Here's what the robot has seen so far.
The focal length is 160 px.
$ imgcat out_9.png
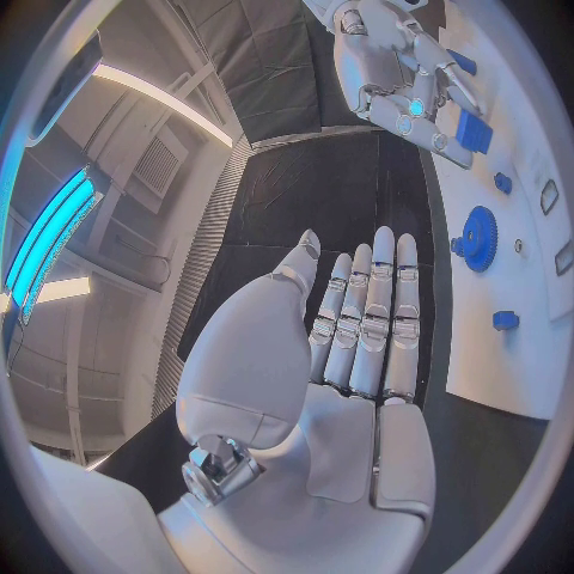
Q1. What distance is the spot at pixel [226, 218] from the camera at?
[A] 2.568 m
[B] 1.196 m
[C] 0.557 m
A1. [B] 1.196 m

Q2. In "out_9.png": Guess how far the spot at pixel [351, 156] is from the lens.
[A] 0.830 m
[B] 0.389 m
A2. [A] 0.830 m

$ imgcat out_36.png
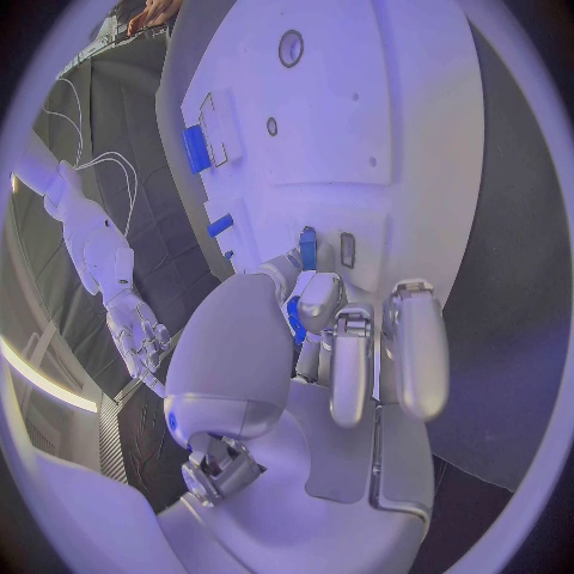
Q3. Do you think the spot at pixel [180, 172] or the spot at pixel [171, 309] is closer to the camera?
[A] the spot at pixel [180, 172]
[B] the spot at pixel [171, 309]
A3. [A] the spot at pixel [180, 172]

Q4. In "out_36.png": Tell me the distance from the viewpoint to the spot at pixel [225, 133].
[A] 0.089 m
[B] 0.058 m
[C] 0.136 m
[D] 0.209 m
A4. [C] 0.136 m

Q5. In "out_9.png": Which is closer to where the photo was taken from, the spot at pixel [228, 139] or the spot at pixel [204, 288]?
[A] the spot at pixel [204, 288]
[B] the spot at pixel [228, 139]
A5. [A] the spot at pixel [204, 288]

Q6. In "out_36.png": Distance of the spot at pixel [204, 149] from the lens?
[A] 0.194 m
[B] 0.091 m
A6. [A] 0.194 m

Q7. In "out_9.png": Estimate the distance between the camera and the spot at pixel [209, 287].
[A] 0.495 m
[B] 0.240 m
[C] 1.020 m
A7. [C] 1.020 m

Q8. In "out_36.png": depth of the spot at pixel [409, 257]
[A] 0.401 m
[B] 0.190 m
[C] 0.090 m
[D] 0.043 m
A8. [C] 0.090 m

